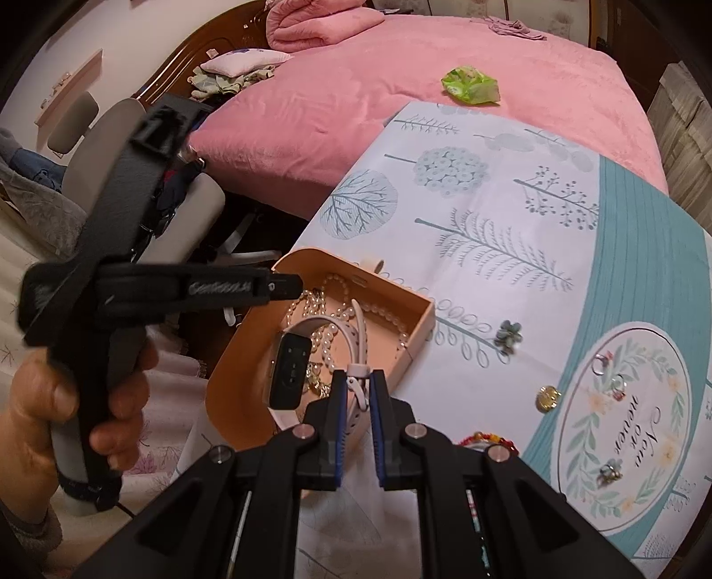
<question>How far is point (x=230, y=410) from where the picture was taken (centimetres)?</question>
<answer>That's 22.2 cm.</answer>
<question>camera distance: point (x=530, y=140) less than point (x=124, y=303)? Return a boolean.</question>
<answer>False</answer>
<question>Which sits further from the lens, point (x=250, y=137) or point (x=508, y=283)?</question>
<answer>Looks like point (x=250, y=137).</answer>
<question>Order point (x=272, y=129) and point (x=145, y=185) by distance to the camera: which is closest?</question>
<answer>I'd say point (x=145, y=185).</answer>
